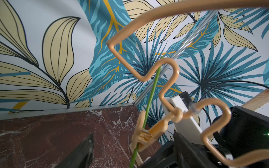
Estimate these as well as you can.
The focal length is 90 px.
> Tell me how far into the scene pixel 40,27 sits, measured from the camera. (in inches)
8.9 inches
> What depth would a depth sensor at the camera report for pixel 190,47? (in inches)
26.6 inches
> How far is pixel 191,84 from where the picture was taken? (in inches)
25.4 inches
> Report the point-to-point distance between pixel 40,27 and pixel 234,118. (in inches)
17.2 inches
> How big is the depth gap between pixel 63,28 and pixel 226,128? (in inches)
3.3 inches
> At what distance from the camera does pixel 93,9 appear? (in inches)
10.4 inches
